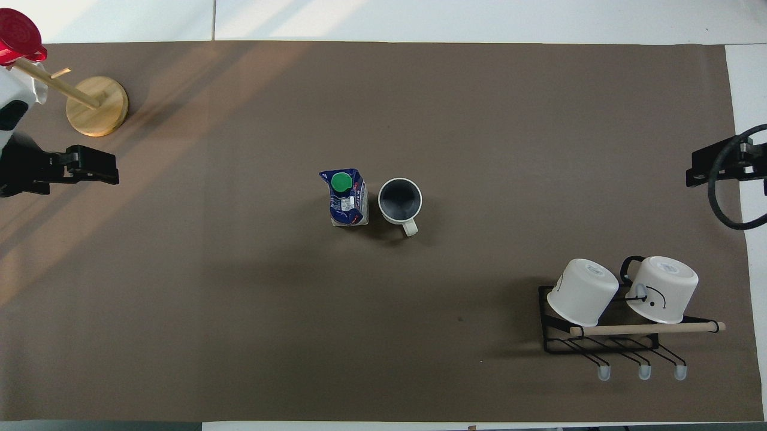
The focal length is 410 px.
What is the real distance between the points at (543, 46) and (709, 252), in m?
0.552
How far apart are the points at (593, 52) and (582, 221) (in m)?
0.370
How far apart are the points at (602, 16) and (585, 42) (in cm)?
7.8
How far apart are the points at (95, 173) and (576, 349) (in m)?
0.856
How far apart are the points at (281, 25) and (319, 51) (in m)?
0.110
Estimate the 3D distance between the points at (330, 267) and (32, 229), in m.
0.624
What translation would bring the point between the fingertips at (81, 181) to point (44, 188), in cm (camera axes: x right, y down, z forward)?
-4.2, 1.0, -0.7
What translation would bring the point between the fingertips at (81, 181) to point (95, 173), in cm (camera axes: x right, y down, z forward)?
6.8, -0.4, -7.0
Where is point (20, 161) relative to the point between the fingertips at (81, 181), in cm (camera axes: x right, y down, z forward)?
4.1, -0.8, -13.8
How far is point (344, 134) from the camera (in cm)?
87.7
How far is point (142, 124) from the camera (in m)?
0.880
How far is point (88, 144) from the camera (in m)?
0.878
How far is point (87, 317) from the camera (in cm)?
84.0
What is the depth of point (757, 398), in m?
0.811
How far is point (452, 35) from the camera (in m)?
0.903
